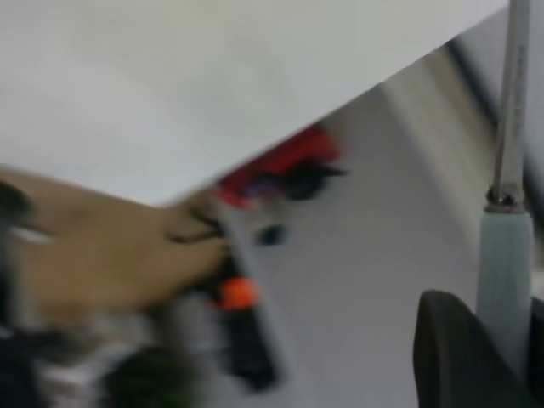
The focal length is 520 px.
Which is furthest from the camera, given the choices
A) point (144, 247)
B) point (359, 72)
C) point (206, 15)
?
point (144, 247)

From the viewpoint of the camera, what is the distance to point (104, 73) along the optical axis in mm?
455

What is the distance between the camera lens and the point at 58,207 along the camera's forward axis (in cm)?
230.2

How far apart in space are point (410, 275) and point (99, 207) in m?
1.613

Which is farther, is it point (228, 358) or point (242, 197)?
point (228, 358)

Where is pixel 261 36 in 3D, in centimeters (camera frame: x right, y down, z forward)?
(-1.6, -16.7, 50.1)

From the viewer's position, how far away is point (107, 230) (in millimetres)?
2743

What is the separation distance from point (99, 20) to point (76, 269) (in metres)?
2.907

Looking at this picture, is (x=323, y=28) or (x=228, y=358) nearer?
(x=323, y=28)

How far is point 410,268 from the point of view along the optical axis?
1.446m

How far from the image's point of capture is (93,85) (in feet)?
1.520

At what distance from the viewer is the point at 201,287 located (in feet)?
13.561

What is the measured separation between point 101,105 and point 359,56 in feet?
1.017

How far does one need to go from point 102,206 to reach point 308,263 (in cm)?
134.4

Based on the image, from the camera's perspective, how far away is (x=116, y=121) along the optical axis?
0.531 metres

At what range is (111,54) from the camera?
0.437 metres

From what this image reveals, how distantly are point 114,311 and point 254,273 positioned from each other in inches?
102.02

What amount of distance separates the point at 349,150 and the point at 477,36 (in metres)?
0.573

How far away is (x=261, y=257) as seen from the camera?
1.579m

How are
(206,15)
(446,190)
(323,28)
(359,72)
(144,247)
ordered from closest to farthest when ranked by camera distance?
(206,15) < (323,28) < (359,72) < (446,190) < (144,247)

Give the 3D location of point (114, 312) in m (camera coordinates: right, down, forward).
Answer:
(-1.200, 0.752, 3.846)

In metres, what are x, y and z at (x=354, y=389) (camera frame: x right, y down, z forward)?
(0.209, 0.494, 1.439)

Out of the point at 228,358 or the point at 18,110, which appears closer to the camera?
the point at 18,110
